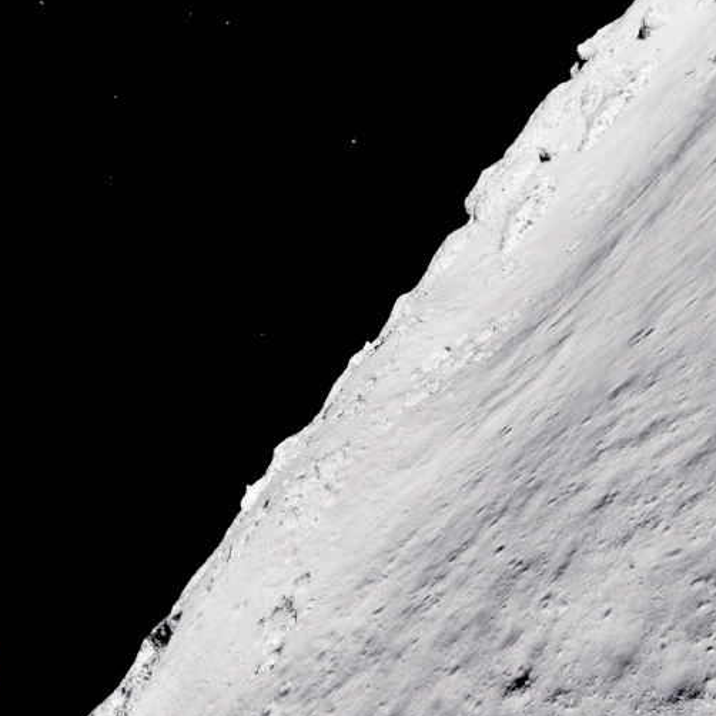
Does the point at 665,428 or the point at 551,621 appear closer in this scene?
the point at 551,621

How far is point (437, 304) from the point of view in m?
51.2

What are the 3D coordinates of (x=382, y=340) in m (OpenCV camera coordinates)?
(2.97, -2.20, 54.34)

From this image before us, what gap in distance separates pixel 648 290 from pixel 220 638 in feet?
101

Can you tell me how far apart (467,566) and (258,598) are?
20.2 meters

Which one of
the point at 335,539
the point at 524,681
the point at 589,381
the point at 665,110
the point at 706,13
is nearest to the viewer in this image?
the point at 524,681

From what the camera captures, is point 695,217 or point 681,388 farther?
point 695,217

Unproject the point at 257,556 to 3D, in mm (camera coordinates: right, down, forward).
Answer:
(-7591, 14960, 34654)

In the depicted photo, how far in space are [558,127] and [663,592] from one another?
227 feet

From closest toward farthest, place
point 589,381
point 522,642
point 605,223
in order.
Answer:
point 522,642 → point 589,381 → point 605,223

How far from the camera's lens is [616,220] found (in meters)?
31.2

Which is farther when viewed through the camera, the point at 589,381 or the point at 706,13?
the point at 706,13

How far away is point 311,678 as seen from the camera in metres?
18.1

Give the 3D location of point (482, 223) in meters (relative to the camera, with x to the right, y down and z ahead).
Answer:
(17.36, -18.84, 63.61)

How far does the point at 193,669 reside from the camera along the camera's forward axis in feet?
96.8

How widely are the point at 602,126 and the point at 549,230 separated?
17.0 meters

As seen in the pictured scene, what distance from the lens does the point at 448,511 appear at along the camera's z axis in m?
18.6

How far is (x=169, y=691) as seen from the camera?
30.6 m

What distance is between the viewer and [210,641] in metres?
30.6

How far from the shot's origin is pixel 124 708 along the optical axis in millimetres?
34301

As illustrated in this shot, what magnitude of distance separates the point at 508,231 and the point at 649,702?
48.0 metres

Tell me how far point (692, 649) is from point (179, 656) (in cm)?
3697

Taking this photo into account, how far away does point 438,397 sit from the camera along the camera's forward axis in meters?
31.6
